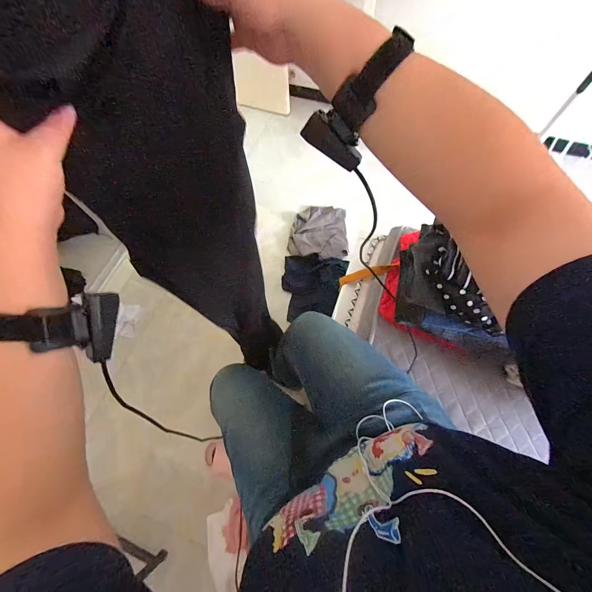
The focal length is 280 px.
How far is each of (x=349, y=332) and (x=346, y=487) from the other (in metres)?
0.42

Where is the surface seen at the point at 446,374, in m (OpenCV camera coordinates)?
(0.380, 0.198, 0.696)

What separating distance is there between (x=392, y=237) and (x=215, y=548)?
1.15m

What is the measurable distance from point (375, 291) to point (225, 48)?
24.65 inches

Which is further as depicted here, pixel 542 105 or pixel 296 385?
pixel 542 105

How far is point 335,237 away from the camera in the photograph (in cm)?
138.8

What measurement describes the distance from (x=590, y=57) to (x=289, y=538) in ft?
5.87

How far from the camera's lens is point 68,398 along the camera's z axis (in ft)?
0.81

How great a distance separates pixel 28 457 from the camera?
21.1cm

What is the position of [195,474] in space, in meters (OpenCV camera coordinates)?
(-0.367, 0.652, 1.011)

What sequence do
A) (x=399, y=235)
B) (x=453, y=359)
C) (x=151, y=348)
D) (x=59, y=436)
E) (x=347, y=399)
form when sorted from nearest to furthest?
(x=59, y=436)
(x=347, y=399)
(x=453, y=359)
(x=399, y=235)
(x=151, y=348)

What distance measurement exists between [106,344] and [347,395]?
17.13 inches

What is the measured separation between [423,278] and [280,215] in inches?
39.80

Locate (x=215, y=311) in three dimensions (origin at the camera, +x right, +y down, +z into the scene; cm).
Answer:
(-16.9, 3.3, 58.2)

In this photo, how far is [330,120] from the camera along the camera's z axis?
0.921 feet

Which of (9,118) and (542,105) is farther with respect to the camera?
(542,105)

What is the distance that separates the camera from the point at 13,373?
21.6 cm

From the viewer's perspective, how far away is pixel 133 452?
0.97 metres

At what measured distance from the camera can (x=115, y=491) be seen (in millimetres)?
907

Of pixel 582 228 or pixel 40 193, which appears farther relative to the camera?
pixel 40 193

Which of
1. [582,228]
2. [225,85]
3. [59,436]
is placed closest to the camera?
[582,228]

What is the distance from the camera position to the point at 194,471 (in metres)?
1.01

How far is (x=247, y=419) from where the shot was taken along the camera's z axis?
633mm
